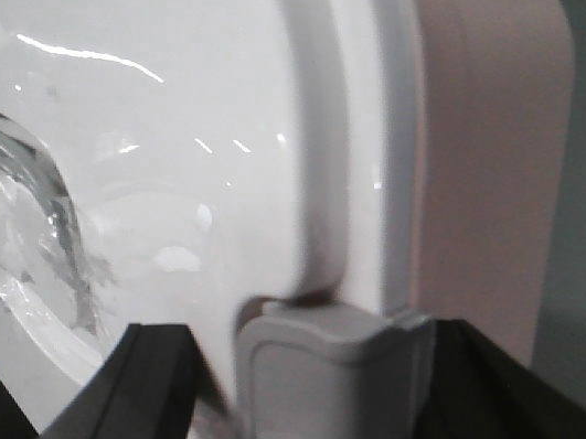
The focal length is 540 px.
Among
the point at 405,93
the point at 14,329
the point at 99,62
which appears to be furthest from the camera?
the point at 14,329

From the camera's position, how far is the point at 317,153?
8.0cm

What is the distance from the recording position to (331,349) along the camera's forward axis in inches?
3.06

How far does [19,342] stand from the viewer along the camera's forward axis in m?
0.255

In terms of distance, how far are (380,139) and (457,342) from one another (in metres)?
0.041

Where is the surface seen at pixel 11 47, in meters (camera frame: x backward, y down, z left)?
(-0.126, -0.040, 0.065)

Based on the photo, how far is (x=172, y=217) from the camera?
0.352ft

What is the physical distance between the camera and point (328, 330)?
0.079m

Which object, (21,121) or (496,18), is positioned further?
(21,121)

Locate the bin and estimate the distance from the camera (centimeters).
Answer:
(158, 129), 9.9 centimeters

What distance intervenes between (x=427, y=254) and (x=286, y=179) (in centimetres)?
2.7

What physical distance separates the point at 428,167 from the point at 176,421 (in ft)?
0.192

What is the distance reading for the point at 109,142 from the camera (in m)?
0.113

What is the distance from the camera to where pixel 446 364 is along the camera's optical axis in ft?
0.304

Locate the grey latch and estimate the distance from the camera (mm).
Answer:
(322, 393), 81 mm

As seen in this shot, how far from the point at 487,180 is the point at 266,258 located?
1.71 inches

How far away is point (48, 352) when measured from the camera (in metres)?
0.229

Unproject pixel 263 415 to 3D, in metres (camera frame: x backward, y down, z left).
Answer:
(-0.092, 0.033, 0.005)

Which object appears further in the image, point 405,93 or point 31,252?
point 31,252
